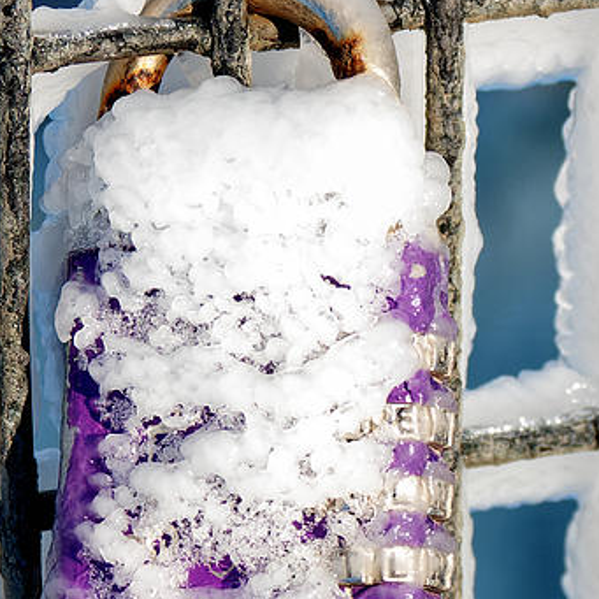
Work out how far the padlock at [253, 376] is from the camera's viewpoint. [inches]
Approx. 10.9 inches.
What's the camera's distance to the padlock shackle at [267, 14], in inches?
Approx. 11.6 inches.
